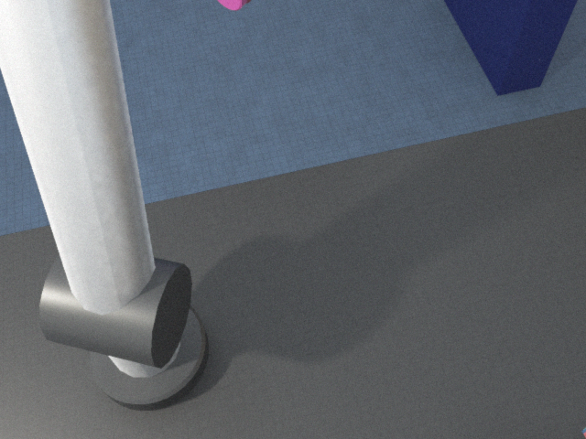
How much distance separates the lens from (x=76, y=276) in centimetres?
55.2

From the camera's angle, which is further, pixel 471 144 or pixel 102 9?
pixel 471 144

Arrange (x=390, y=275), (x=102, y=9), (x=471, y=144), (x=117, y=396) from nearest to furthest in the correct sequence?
(x=102, y=9) < (x=117, y=396) < (x=390, y=275) < (x=471, y=144)

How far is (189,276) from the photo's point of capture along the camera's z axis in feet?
2.15

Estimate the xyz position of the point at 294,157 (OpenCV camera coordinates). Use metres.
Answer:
(0.004, -0.196, 2.012)

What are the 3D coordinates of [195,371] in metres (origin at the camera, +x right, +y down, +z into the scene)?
(-0.110, 0.173, 0.716)

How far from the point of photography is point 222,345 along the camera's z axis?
2.508 ft

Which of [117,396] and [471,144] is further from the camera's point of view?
[471,144]

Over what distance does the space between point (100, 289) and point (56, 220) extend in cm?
8.0

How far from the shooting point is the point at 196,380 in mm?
730

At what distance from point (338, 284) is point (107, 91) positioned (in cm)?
44.1

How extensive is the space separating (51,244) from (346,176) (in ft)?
1.35

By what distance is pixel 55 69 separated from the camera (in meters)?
0.41

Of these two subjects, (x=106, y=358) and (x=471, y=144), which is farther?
(x=471, y=144)

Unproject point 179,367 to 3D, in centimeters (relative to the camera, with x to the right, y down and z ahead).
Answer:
(-12.8, 16.7, 71.6)

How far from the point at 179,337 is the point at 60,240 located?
0.602ft

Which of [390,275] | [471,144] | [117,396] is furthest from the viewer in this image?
[471,144]

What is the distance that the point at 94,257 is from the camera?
530 millimetres

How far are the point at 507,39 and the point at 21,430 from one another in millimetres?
1767

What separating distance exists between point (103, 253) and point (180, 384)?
0.24m

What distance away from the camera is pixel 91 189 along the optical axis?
480 mm

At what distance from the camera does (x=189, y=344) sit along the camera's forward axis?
0.73 metres

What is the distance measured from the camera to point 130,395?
70.0 cm
